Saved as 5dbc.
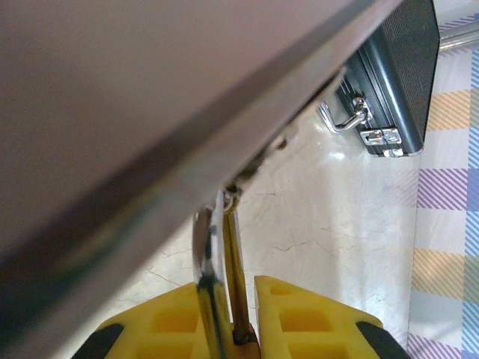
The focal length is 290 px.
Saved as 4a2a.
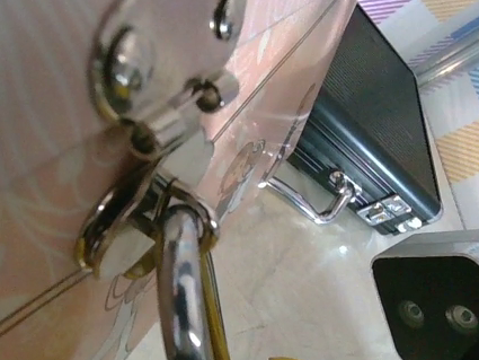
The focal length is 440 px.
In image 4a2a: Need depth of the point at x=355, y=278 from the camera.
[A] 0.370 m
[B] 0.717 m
[A]
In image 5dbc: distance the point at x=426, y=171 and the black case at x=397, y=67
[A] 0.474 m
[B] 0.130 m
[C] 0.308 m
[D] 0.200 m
[A]
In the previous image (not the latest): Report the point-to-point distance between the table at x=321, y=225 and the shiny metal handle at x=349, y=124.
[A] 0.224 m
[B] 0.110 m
[B]
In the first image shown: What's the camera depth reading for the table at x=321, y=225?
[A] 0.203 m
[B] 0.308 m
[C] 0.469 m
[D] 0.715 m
[B]
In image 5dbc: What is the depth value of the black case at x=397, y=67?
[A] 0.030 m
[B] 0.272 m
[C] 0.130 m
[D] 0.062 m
[B]
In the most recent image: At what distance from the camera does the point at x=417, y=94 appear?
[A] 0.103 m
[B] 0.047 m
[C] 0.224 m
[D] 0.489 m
[D]
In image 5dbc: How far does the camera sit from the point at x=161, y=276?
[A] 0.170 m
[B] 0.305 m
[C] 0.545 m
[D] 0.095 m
[A]
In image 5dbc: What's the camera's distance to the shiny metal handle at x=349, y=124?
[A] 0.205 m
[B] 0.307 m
[B]
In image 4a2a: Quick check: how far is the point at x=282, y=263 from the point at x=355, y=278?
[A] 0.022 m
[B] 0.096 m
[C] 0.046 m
[B]
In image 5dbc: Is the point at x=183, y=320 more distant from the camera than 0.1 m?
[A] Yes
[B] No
[B]
